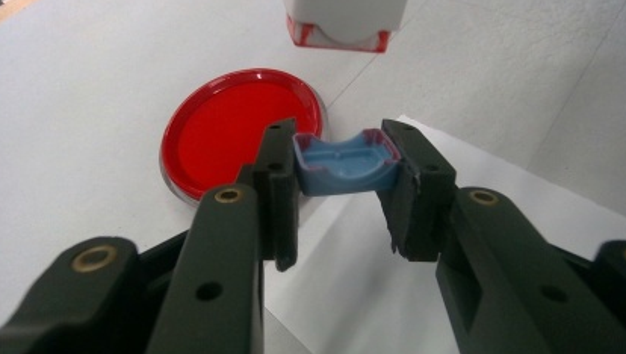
The white paper sheet at (357, 298) lies at roughly twelve centimetres from the camera.
Out of the spot at (135, 195) and the spot at (266, 159), the one further from the camera is the spot at (135, 195).
The spot at (94, 58) sits twenty-two centimetres from the camera.
Measured point to point, the white paper sheet at (357, 298) and the spot at (94, 58) are twenty-three centimetres apart.
